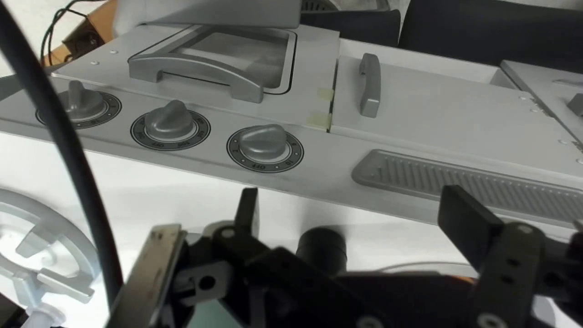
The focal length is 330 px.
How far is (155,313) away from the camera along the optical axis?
0.080m

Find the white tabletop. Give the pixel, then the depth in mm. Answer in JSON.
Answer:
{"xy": [391, 237], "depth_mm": 223}

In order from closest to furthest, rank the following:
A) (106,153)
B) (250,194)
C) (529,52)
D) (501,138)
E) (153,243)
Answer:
1. (153,243)
2. (250,194)
3. (106,153)
4. (501,138)
5. (529,52)

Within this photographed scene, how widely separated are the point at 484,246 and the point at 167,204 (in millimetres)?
199

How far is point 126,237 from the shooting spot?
0.273 m

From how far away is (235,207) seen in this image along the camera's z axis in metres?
0.230

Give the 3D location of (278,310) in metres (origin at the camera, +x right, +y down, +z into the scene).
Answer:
(-0.003, 0.039, 0.089)

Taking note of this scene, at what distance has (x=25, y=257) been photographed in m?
0.269

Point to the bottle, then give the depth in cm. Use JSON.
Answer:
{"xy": [322, 251], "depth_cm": 21.3}

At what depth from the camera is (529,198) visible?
0.804ft

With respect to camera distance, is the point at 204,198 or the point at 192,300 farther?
the point at 204,198

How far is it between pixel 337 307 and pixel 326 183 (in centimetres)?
15.5

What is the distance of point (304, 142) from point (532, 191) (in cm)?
17.7

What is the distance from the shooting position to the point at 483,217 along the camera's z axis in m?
0.126

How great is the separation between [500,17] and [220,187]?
51.1 centimetres

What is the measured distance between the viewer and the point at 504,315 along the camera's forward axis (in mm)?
71

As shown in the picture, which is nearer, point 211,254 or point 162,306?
point 162,306

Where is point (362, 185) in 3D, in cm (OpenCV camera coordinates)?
(4.9, 1.5, 23.1)

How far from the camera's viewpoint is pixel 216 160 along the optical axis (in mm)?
234
